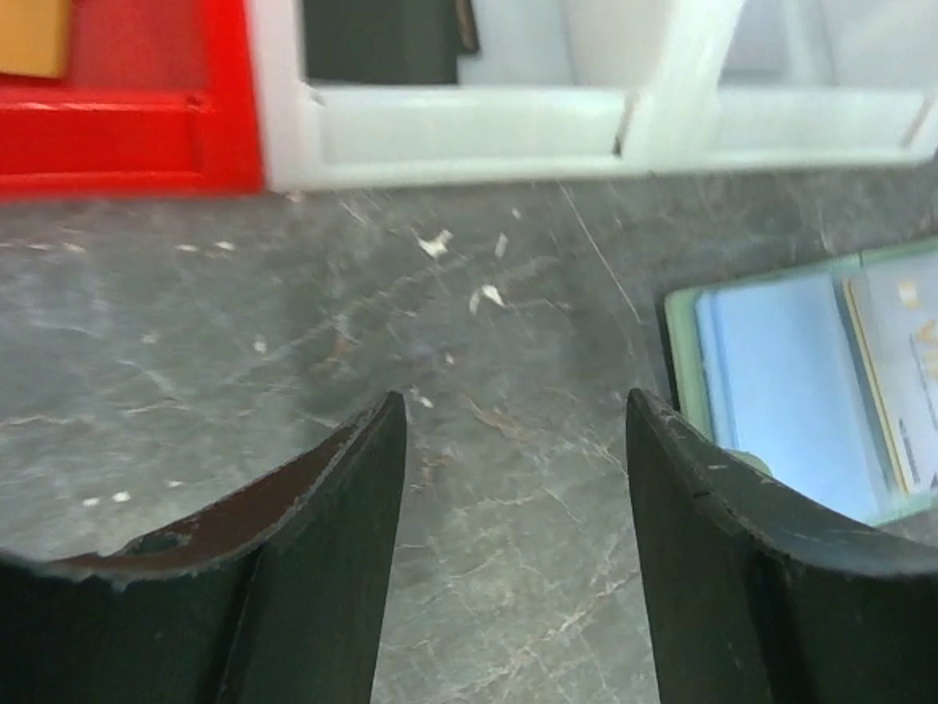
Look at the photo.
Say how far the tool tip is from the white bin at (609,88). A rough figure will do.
I estimate 13 cm.
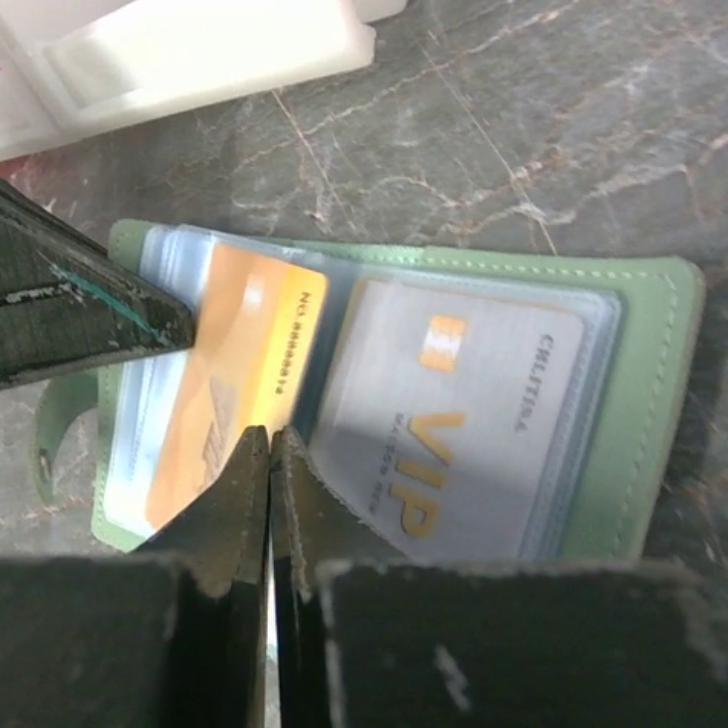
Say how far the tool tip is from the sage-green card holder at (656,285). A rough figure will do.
I estimate 8 cm.
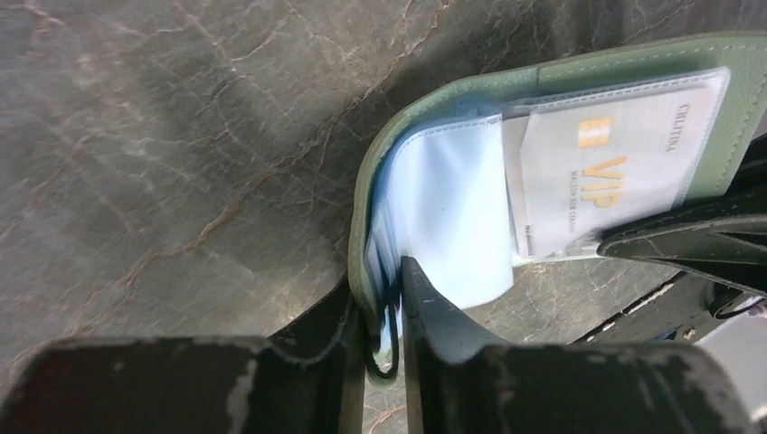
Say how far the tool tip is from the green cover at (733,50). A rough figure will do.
I estimate 12 cm.
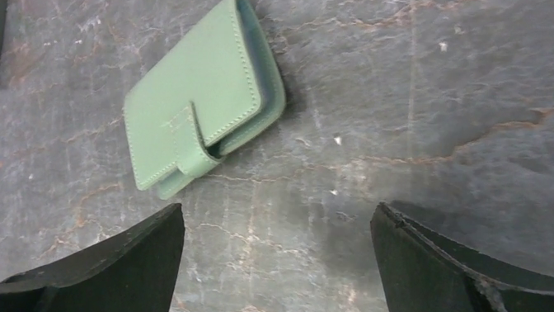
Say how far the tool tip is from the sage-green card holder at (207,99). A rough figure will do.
I estimate 7 cm.
